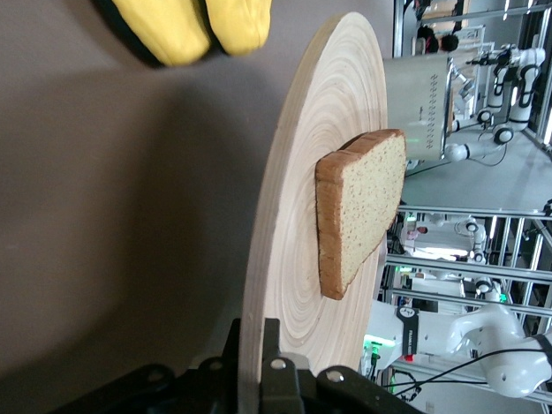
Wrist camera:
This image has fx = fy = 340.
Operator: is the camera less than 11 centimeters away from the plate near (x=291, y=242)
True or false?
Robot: false
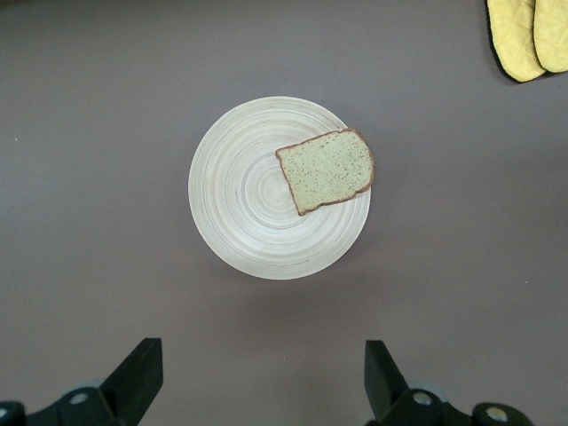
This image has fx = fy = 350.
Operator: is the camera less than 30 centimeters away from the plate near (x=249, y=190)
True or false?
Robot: false
